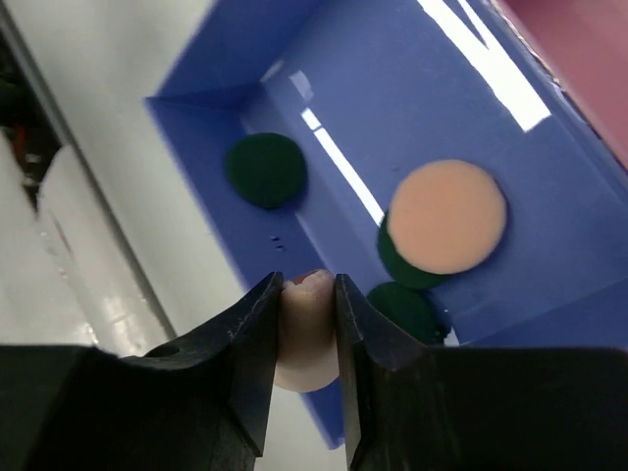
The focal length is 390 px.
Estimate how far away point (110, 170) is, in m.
0.39
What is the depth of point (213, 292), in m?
0.33
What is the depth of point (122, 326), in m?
0.41
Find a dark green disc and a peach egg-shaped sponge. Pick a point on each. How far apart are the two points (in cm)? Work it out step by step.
Dark green disc: at (267, 171), depth: about 24.8 cm
Peach egg-shaped sponge: at (447, 208), depth: about 19.4 cm
Difference across the image: about 10.2 cm
Depth difference = 24.8 - 19.4 = 5.4 cm
Straight-line distance = sqrt(difference across the image^2 + depth difference^2) = sqrt(10.2^2 + 5.4^2) = 11.5 cm
